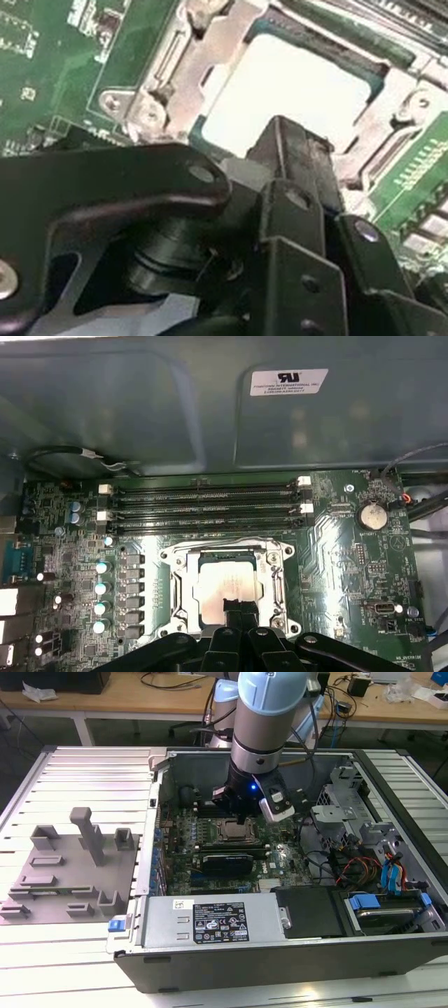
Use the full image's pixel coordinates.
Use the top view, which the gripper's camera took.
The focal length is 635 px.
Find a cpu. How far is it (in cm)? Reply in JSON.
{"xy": [280, 83], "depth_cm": 18.8}
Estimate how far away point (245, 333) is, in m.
0.085
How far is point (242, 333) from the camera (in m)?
0.086
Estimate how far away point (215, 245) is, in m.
0.111
